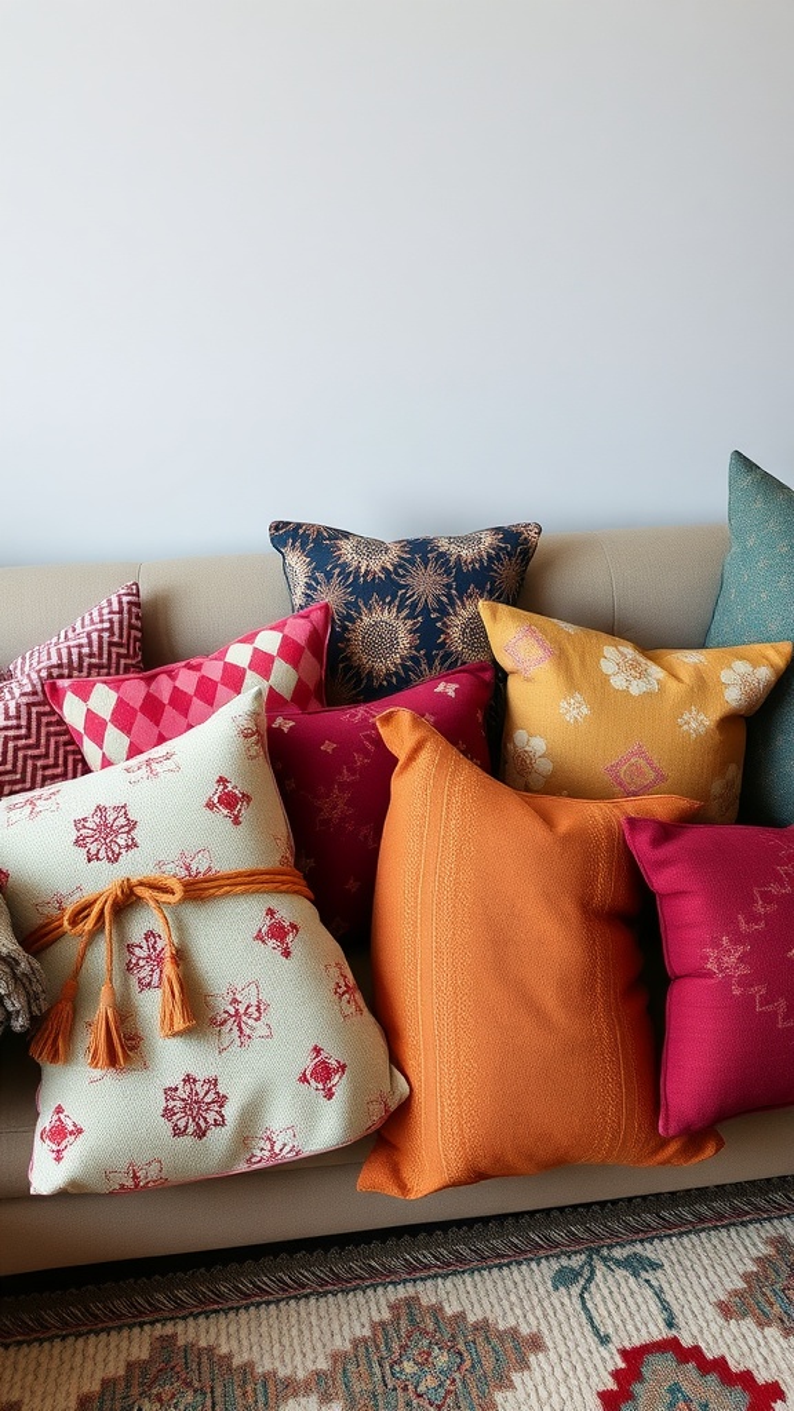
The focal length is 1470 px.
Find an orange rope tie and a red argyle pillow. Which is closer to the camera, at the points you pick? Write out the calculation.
Orange rope tie: at (171, 970), depth ~ 155.4 cm
Red argyle pillow: at (196, 688), depth ~ 182.4 cm
Compare the depths: 155.4 < 182.4
Closer: orange rope tie
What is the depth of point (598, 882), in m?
1.656
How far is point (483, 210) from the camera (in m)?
2.082
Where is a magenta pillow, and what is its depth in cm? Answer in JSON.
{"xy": [359, 783], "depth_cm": 177.9}
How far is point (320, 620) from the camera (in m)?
1.877
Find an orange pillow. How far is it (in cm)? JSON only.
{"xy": [512, 977], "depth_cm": 159.9}
